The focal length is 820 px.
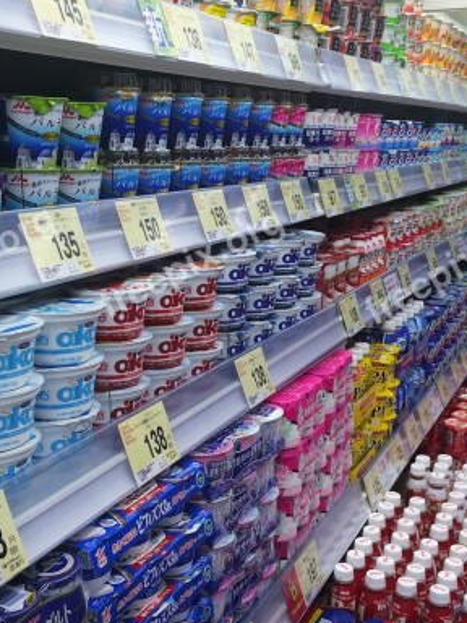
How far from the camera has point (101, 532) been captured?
1073mm

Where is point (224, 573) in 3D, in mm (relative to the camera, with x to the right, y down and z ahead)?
(-16, 460, 1433)

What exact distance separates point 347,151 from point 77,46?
1.17 m

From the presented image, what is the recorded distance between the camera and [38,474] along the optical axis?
1.00 meters

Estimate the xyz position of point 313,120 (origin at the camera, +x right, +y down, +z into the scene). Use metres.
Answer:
(0.19, -0.45, 1.95)

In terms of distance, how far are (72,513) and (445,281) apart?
2.74 m

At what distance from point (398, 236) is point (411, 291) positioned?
21 cm

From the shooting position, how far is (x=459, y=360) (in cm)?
343

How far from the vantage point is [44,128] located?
41.5 inches

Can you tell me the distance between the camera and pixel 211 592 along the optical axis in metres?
1.39

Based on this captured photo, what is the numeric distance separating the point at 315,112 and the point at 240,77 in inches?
14.2

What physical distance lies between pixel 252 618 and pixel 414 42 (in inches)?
80.2

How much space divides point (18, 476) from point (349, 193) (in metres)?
1.38

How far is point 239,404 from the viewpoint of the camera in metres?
1.47

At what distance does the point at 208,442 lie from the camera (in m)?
1.40

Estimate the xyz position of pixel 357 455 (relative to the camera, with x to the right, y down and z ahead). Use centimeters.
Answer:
(34, 40, 226)

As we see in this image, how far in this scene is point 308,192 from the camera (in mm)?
1887

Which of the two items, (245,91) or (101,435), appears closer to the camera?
(101,435)

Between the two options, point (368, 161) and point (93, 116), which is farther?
point (368, 161)

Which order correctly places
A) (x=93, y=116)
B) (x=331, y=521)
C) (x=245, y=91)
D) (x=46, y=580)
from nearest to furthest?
(x=46, y=580) < (x=93, y=116) < (x=245, y=91) < (x=331, y=521)

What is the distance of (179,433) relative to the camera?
4.23ft

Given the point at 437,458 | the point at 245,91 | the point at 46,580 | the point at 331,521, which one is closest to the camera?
the point at 46,580
